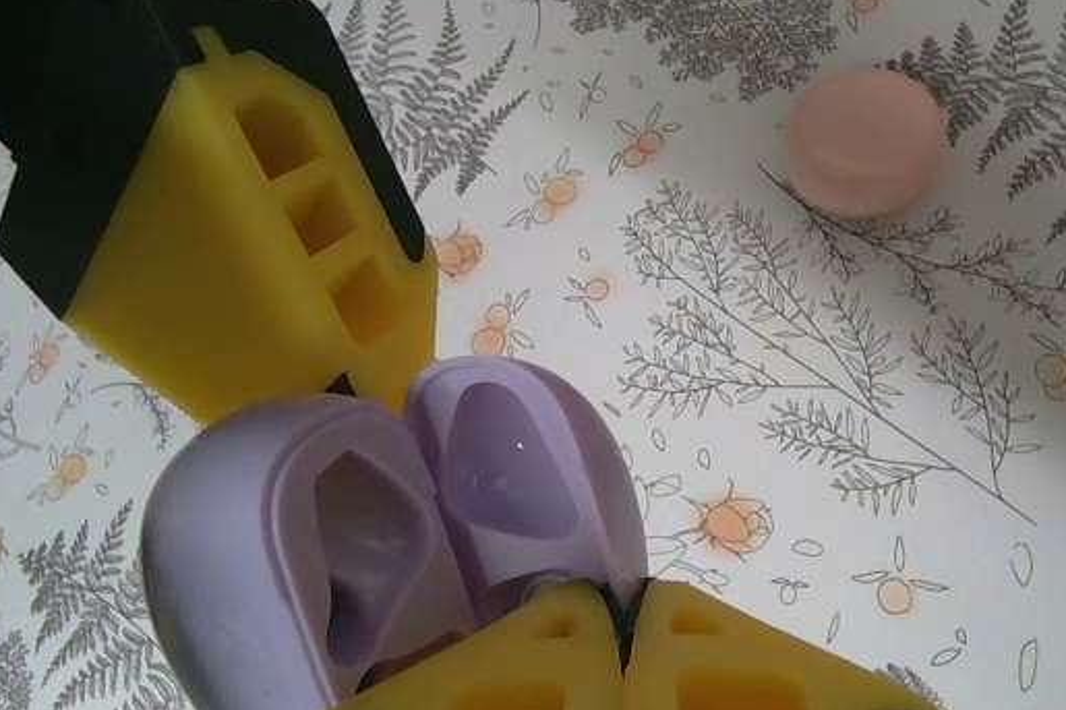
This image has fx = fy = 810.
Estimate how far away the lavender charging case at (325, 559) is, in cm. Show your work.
Physical size ≈ 5.0 cm
Endpoints: (162, 639), (603, 425)
Size in the image = √((603 − 162)² + (639 − 425)²) = 490 px
Distance from the camera = focal length × physical size ÷ size in the image = 810 × 5.0 ÷ 490 = 8.3 cm
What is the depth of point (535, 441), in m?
0.083
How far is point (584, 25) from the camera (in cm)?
32.0
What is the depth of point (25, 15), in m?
0.095
